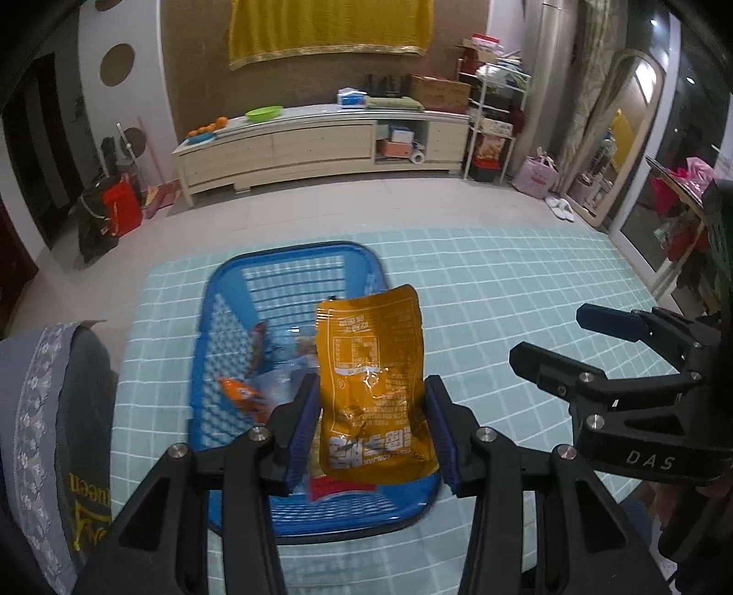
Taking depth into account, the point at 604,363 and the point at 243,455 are fifty-one centimetres apart.
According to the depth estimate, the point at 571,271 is forty-seven centimetres from the camera.
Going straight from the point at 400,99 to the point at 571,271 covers one hundred thirty-one centimetres.
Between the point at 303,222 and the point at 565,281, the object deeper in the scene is the point at 303,222.
